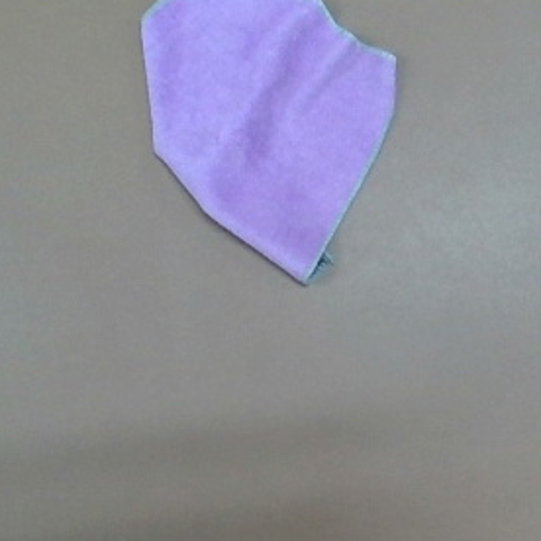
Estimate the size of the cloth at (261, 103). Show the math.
Physical size ≈ 21.9 cm
Opposite edges: (147, 12), (361, 184)
Size in the image = √((361 − 147)² + (184 − 12)²) = 275 px
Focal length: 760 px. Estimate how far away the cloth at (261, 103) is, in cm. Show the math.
Distance = focal length × physical size ÷ size in the image = 760 × 21.9 ÷ 275 = 60.5 cm
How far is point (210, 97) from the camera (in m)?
0.605
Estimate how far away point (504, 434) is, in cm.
63.0
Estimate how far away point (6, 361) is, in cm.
61.8
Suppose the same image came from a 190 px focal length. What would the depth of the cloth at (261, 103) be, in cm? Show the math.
Distance = focal length × physical size ÷ size in the image = 190 × 21.9 ÷ 275 = 15.1 cm
